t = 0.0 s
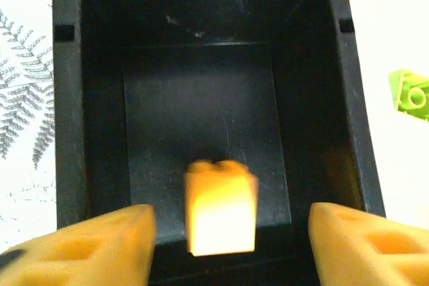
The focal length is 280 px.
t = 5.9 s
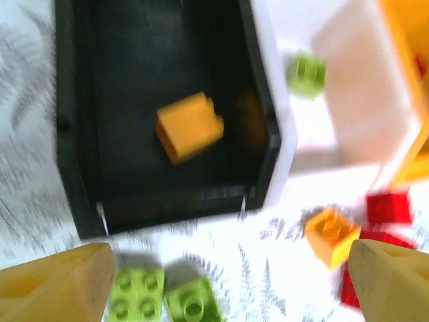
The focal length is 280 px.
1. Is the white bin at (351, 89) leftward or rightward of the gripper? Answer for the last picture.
right
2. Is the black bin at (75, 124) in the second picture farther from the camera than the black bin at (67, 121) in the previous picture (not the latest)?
yes
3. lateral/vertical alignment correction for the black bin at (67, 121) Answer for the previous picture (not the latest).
left: 5.7 centimetres and up: 2.8 centimetres
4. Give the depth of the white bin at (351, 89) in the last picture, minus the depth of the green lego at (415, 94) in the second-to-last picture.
6.6 centimetres
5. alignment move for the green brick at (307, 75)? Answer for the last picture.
right: 7.4 centimetres and up: 2.5 centimetres
